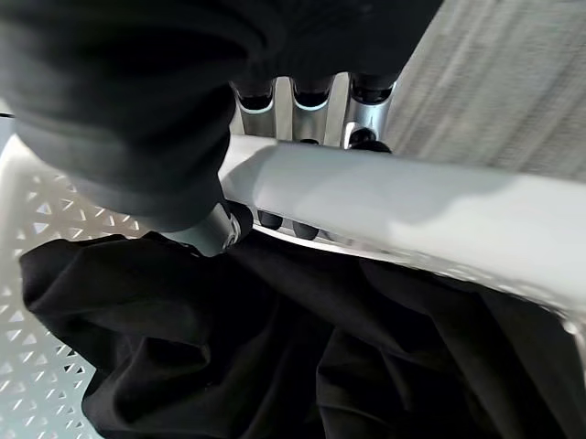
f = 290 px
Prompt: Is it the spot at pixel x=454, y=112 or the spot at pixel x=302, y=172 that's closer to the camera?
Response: the spot at pixel x=302, y=172

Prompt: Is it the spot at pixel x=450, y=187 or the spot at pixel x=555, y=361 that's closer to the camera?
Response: the spot at pixel x=450, y=187

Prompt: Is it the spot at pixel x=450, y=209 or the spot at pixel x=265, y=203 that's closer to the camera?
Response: the spot at pixel x=450, y=209

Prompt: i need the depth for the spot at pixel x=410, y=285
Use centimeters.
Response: 12.2 cm

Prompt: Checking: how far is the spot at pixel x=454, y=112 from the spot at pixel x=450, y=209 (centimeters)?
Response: 70.4 cm

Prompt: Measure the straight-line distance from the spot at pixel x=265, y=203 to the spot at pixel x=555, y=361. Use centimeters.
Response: 10.9 cm

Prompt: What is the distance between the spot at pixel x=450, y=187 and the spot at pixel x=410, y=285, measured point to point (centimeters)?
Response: 6.3 cm

